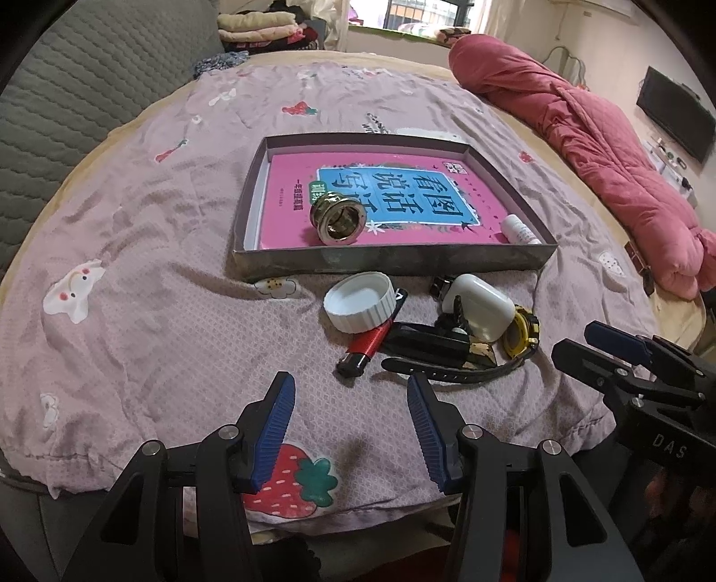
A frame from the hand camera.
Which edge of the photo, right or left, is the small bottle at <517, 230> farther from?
left

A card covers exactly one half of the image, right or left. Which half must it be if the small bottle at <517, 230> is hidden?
right

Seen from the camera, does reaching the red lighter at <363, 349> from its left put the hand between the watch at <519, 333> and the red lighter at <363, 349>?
no

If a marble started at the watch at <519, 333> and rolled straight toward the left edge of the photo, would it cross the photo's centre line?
yes

